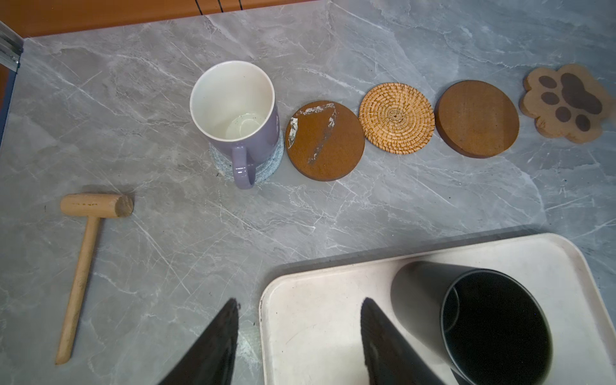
how far apart the wooden mallet @ x=83, y=260 and the plain brown coaster @ x=477, y=118
(Unit: centimetres)
Answer: I get 53.4 cm.
is the glossy brown coaster @ x=325, y=141 thinner than 20 cm across
Return a boolean.
Answer: True
How do the black cup @ x=493, y=327 and the lavender cup @ x=233, y=110 compare, which is closer to the camera?
Answer: the black cup
What's the camera's distance to the wooden mallet, in centimetres?
Answer: I'd estimate 25.8 cm.
